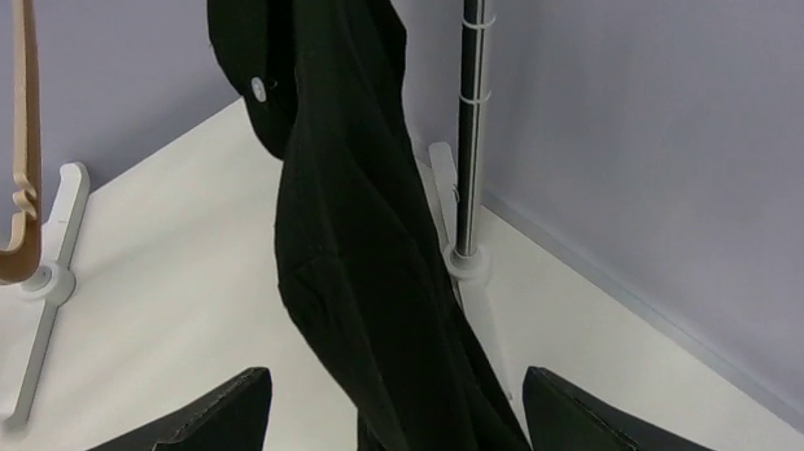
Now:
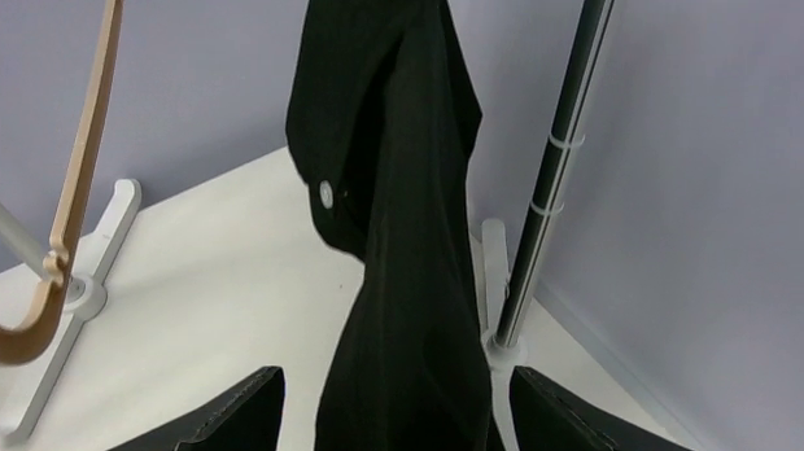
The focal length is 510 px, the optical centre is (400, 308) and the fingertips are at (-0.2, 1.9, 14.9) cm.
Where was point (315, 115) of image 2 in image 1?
[231, 10]
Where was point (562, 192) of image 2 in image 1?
[485, 77]
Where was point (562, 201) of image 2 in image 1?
[488, 88]
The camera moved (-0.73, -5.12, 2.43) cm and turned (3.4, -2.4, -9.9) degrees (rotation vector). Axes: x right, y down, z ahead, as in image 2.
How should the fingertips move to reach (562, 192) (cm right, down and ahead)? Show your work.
In image 1: (485, 77)
Lens distortion: small
Without the rotation = (485, 77) rotated by (-3.4, 2.4, 9.9) degrees = (540, 130)
Shift in y = 130 − 192 = -62 px
Pixels from centre = 130 − 308 = -178 px
Depth = (focal length × move down − pixels from centre × move ahead) / shift = (510 × (-5.12) − (-178) × 2.43) / (-62) = (-2611.2 − (-432.54)) / (-62) = -2178.66 / (-62) = 35.1 cm
Right of the camera = (x − centre x) × depth / focal length = (562 − 400) × 35.1 / 510 = 11.1 cm
Down from the camera = (y − centre y) × depth / focal length = (192 − 308) × 35.1 / 510 = -8.0 cm
From the fingertips = (right, down, depth) − fingertips = (11.1, -8.0, 35.1) − (-0.2, 1.9, 14.9) = (11.3, -9.9, 20.2) cm
If I closed now, would that point be between the fingertips? no
